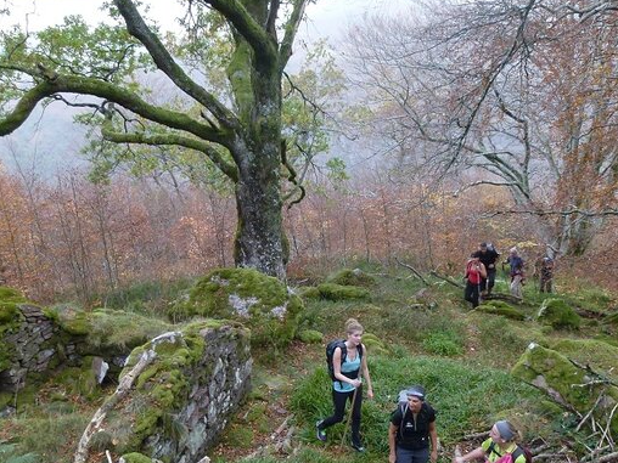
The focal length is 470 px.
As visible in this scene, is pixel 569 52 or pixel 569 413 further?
pixel 569 52

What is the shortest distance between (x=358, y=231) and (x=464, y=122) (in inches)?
444

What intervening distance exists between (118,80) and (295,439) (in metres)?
9.27

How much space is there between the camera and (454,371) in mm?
7697

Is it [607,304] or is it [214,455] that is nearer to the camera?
[214,455]

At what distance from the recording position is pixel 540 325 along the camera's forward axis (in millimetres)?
11636

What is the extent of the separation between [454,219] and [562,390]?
12955 mm

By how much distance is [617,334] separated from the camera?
1041 cm

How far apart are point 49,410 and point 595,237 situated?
18.8m

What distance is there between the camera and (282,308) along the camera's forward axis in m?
9.60

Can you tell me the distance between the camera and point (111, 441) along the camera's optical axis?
13.6 feet

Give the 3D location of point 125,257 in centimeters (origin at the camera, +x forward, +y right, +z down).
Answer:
(1599, -620, 91)

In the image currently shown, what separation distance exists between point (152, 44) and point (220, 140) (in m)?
2.56

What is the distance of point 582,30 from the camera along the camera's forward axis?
8.61 meters

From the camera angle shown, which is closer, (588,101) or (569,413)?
(569,413)

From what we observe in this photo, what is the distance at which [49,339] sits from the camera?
25.3 ft

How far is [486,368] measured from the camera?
8140mm

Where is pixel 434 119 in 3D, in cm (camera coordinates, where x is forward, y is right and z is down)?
(1667, 430, -377)

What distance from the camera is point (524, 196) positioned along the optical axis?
16.2 metres

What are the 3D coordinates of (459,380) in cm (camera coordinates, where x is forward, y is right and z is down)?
(728, 235, 236)

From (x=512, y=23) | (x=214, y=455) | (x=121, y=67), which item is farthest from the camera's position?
(x=121, y=67)

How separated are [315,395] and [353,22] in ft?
77.4

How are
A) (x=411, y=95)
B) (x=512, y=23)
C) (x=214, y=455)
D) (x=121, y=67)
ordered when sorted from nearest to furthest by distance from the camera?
(x=214, y=455) → (x=512, y=23) → (x=121, y=67) → (x=411, y=95)
